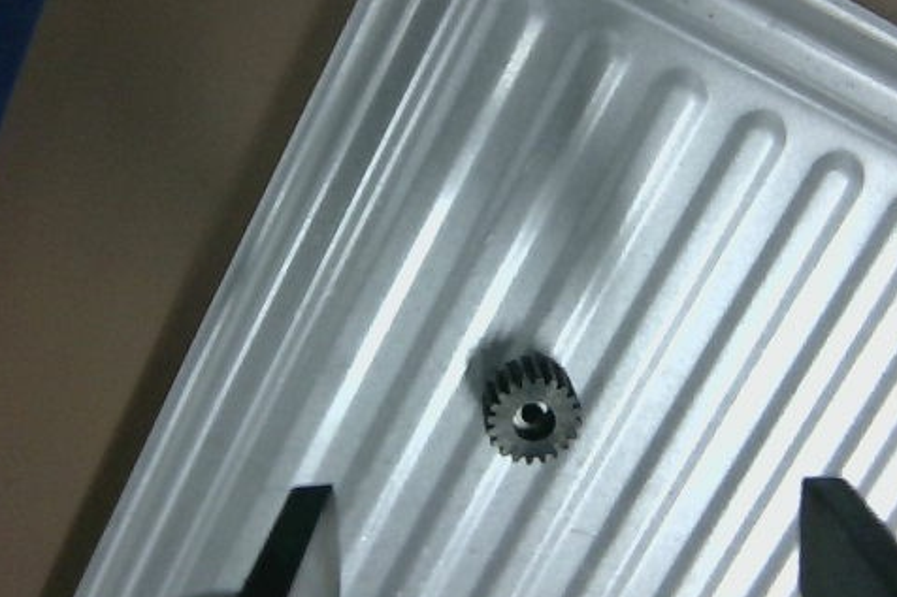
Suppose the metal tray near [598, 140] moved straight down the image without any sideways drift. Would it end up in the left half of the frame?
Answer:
no
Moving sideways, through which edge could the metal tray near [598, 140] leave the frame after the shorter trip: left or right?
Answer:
right
